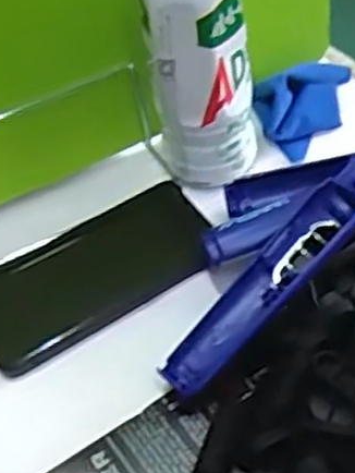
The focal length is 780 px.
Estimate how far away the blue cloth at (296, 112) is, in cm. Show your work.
Edges: (299, 64), (299, 162)
Physical span ≈ 7.4 cm
Span in the image = 162 - 64 = 98 px
Depth = focal length × physical span / span in the image = 780 × 7.4 / 98 = 58.9 cm
